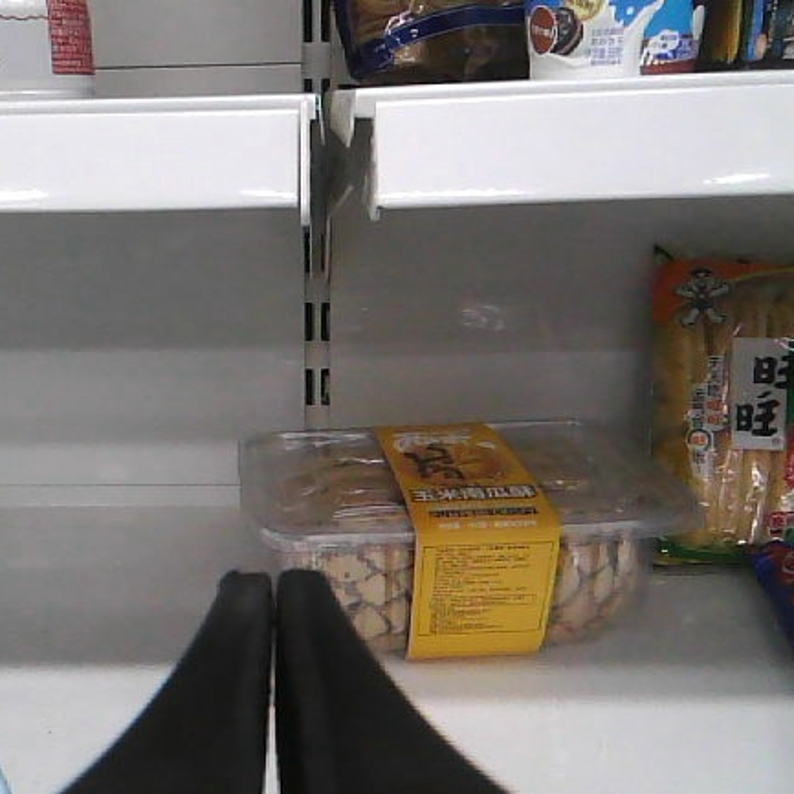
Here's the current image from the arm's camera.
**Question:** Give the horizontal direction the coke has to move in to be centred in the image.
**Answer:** right

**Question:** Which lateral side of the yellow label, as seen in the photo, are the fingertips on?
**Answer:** left

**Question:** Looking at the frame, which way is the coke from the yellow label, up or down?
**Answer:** up

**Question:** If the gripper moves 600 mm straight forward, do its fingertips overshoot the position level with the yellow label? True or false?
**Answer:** true

